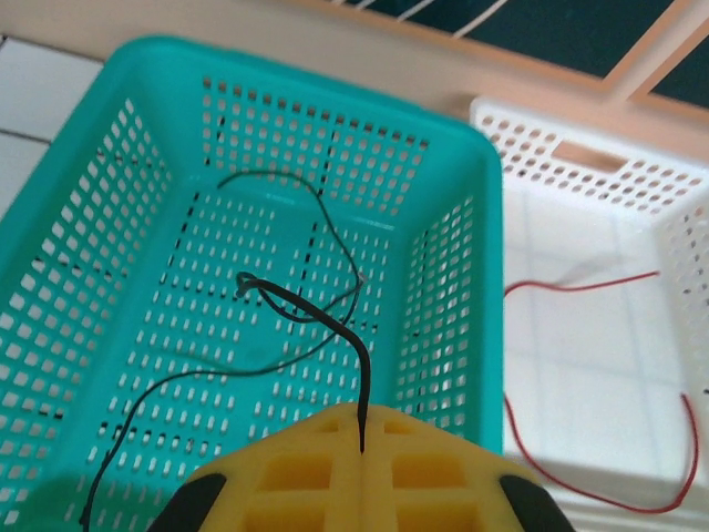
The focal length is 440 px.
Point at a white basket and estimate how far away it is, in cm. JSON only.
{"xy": [602, 362], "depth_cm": 37.0}
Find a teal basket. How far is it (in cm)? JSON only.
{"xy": [126, 248], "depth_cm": 29.8}
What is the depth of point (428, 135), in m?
0.311
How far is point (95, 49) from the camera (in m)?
0.388
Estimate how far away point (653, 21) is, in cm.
31.7
